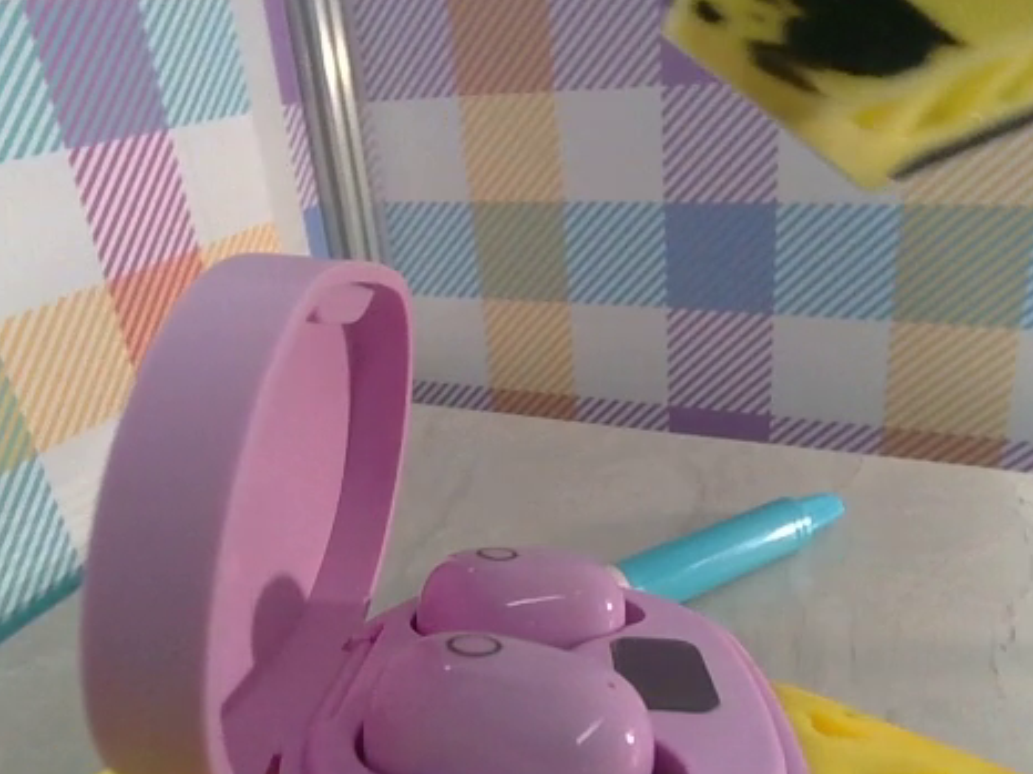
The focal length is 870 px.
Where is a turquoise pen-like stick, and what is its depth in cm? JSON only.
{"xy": [679, 568], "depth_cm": 46.6}
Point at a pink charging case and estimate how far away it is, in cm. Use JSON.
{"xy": [182, 699], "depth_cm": 5.3}
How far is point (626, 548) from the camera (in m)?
0.540
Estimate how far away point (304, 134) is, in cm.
75.8
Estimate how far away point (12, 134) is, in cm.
51.9
